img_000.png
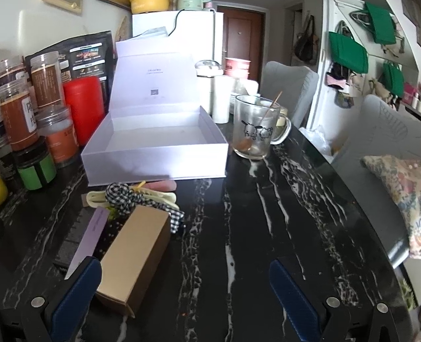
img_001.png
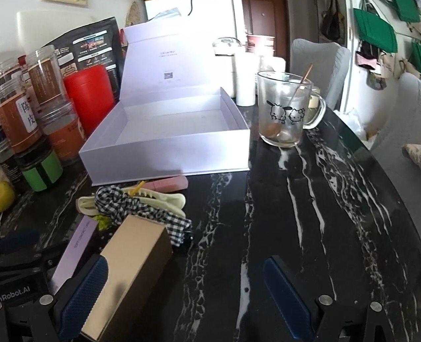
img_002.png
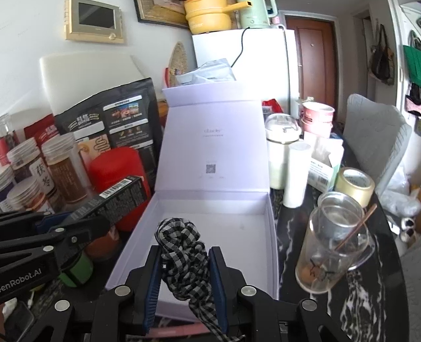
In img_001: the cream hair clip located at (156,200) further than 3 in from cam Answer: Yes.
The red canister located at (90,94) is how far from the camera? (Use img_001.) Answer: 12.6 in.
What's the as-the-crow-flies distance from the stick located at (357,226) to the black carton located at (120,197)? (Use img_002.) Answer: 11.0 in.
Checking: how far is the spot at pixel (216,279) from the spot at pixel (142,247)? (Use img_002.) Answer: 10.7 in.
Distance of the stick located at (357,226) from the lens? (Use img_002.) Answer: 8.2 in.
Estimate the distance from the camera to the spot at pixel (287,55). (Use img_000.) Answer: 103.3 in.
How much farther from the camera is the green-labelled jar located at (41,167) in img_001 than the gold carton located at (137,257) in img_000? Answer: 3.6 in.
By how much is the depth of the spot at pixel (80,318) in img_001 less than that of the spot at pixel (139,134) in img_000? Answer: 14.9 in.
